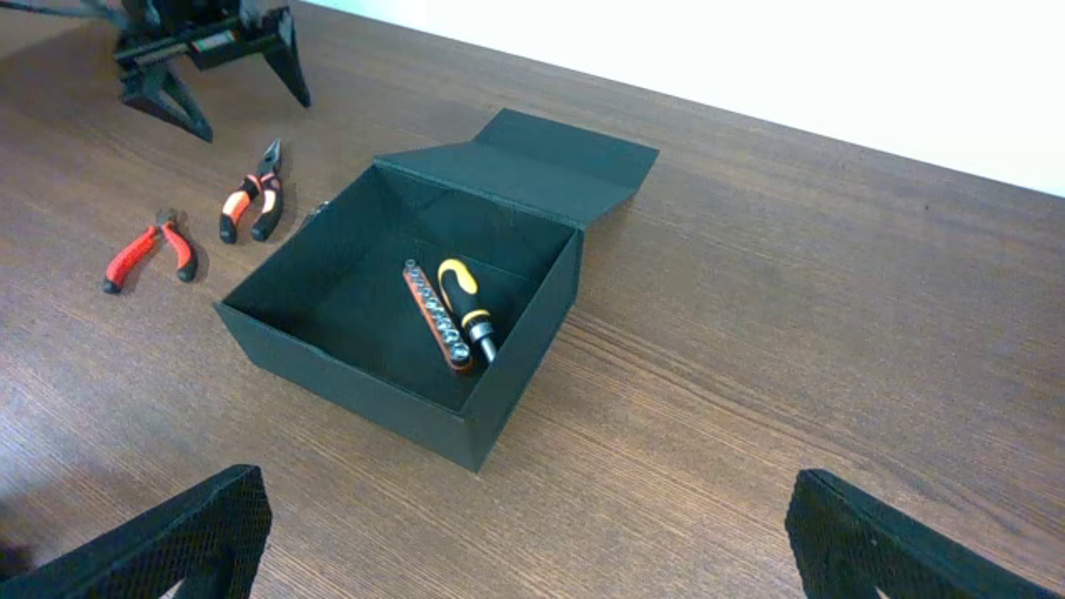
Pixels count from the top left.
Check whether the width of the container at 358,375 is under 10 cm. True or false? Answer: false
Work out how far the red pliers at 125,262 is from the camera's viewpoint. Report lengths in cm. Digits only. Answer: 49.2
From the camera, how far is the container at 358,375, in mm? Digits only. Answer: 336
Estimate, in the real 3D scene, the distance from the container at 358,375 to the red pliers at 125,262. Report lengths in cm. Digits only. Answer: 31.7
